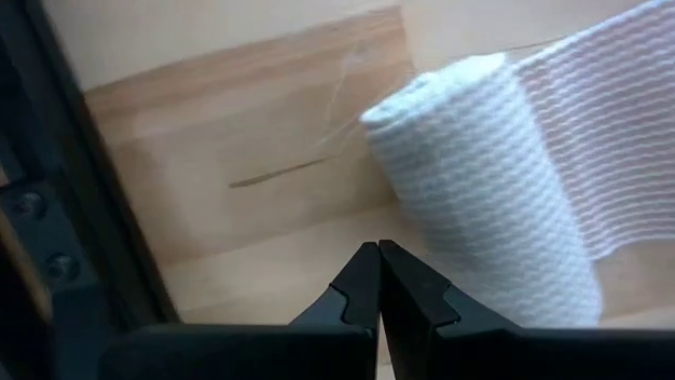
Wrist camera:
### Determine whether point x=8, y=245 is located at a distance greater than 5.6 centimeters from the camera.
Yep

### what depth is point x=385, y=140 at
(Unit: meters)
0.102 meters

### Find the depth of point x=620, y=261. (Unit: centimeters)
12.5 centimeters

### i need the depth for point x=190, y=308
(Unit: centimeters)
13.9 centimeters

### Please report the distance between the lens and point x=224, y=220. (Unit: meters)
0.128 meters

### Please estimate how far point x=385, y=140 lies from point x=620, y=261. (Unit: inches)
4.0 inches

